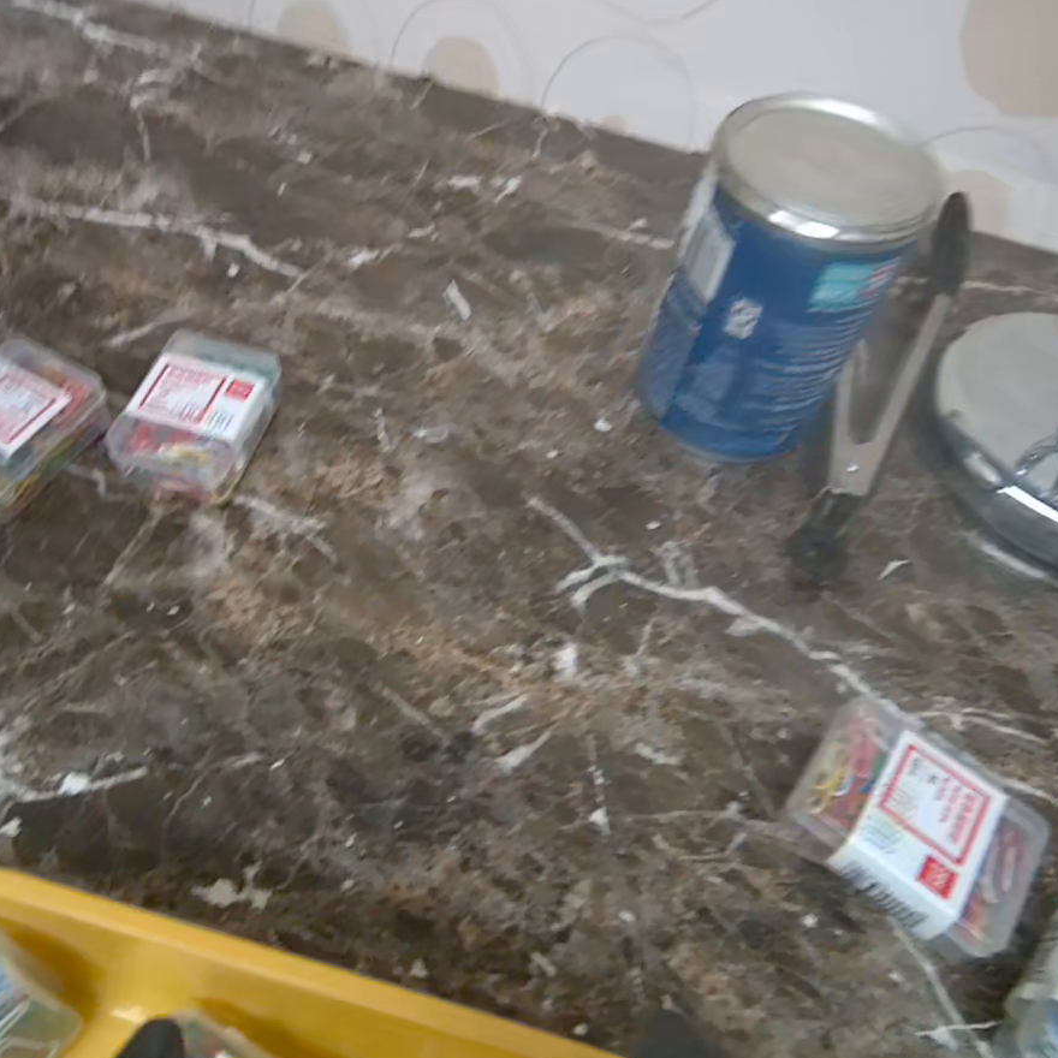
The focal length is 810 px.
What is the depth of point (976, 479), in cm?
35.8
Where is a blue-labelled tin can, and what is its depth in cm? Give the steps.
Pixel: (821, 191)
Opposite edges: (683, 229), (868, 325)
Apparent span = √((868 - 683)² + (325 - 229)²) = 208 px
True span ≈ 7.9 cm
Depth = focal length × true span / apparent span = 810 × 7.9 / 208 = 30.8 cm
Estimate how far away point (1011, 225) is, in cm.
50.8
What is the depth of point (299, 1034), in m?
0.223
